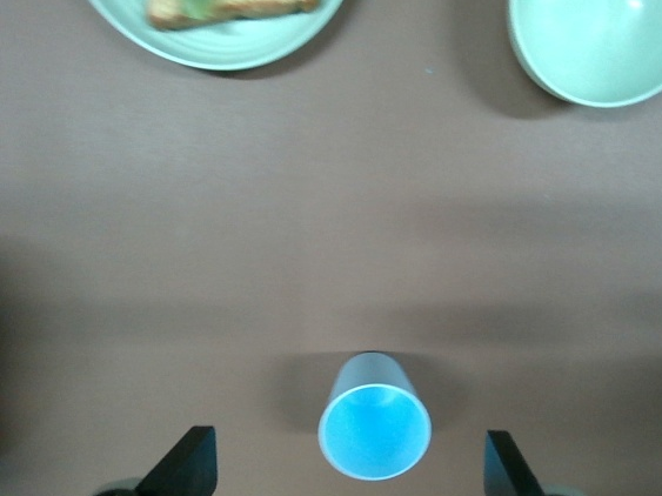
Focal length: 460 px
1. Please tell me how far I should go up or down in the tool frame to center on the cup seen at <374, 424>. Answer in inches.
It's 3.0 in down.
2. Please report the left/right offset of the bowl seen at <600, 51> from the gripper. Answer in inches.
6.8 in to the right, roughly.
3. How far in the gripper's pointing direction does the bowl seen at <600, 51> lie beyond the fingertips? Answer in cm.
It's 19.0 cm.
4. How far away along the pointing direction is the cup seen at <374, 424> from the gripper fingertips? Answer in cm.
About 21.5 cm.
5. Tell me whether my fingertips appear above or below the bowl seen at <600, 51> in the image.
The fingertips appear below the bowl seen at <600, 51> in the image.
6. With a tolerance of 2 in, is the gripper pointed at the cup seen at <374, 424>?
No
